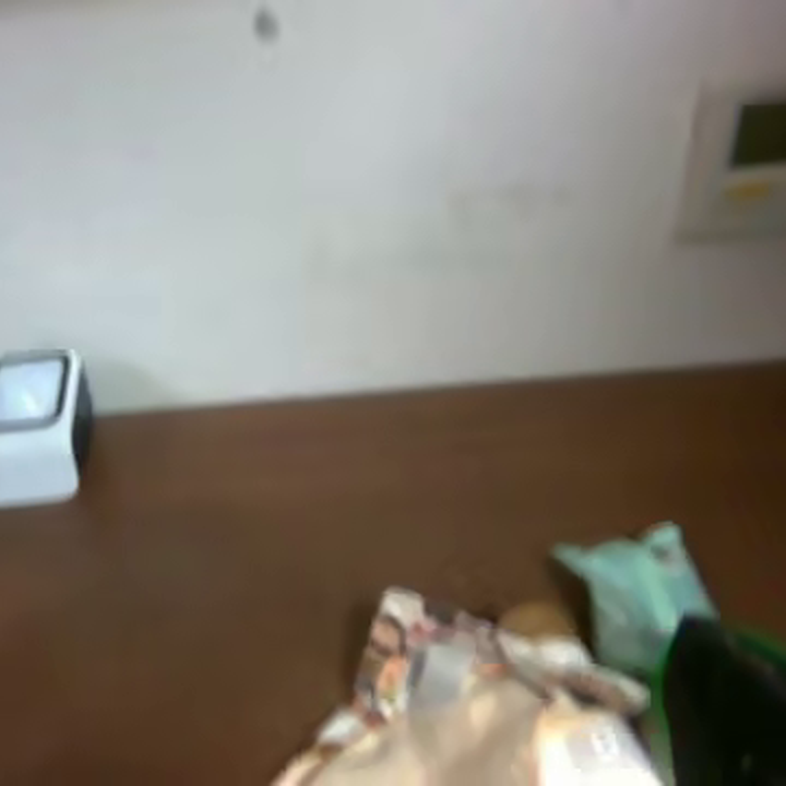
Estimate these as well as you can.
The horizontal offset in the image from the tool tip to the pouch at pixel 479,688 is 9.0 centimeters to the right.
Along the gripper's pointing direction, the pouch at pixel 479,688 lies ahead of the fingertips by 18.6 centimeters.
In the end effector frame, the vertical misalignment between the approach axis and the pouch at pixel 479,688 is 20.8 centimeters down.
